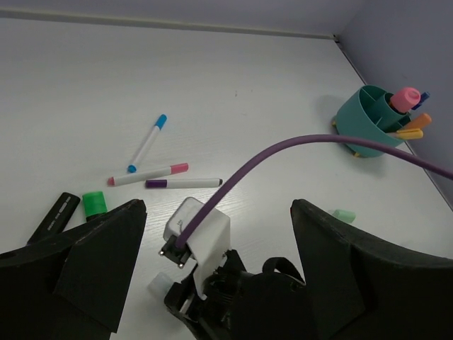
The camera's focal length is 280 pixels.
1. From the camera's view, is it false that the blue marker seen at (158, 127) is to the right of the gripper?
yes
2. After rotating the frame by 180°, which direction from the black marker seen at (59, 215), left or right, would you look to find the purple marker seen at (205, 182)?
left
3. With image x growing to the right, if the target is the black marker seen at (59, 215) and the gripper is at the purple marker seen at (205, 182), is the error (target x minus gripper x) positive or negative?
negative
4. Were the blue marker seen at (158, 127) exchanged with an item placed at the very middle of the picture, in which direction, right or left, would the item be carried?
left
